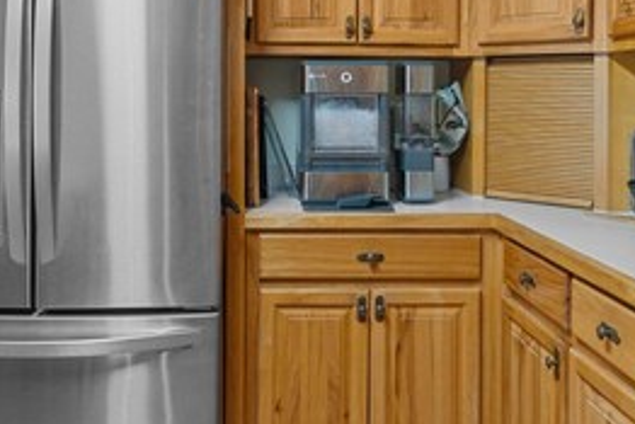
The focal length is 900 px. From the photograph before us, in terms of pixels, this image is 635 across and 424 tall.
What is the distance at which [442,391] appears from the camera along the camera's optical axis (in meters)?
2.65

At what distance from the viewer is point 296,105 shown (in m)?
3.14

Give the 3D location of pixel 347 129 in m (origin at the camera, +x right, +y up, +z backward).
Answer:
(0.09, 0.25, -2.72)

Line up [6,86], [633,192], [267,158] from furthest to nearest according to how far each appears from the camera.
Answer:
1. [267,158]
2. [633,192]
3. [6,86]

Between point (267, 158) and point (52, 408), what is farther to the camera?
point (267, 158)

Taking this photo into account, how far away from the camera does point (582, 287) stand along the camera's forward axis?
1.97m

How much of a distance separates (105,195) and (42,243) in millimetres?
188

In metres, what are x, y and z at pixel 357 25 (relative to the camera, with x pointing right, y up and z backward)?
(0.12, 0.59, -2.80)

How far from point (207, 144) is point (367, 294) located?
0.69 metres

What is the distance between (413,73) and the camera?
2.79 metres

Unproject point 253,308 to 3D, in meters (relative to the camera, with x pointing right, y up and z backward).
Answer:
(-0.18, -0.26, -2.57)

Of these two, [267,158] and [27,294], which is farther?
[267,158]

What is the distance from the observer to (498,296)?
8.47ft

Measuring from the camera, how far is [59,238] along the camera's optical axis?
7.13 feet

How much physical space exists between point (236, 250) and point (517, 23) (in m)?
1.08

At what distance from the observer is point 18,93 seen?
6.80 feet

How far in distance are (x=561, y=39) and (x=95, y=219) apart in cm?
141

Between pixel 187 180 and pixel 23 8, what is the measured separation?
569mm

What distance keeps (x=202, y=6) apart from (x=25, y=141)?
533 millimetres

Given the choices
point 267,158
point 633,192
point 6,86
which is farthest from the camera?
point 267,158

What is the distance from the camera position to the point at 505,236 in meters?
2.52

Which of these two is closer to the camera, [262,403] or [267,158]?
[262,403]

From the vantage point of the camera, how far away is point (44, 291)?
2.19 m
